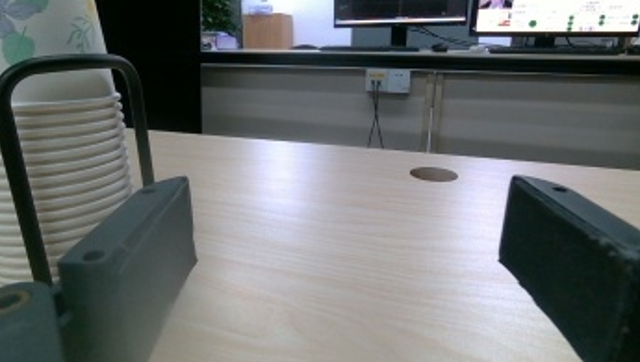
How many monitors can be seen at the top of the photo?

Two monitors can be seen at the top of the photo.

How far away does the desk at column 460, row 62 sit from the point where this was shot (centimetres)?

roughly 142.7 centimetres

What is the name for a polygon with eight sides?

An octagon

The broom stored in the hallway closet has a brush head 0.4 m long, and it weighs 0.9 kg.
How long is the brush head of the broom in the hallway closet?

The broom's brush head is 0.4 m long.

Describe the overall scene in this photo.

A pale wooden tabletop fills most of the view, with dark gripper jaws reaching in from both sides. A stack of paper cups stands on the left beside a black loop-shaped frame. Behind the table is an office area with screens, cables and a grey partition.

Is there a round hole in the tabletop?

Yes, there is a round hole near the far edge of the tabletop.

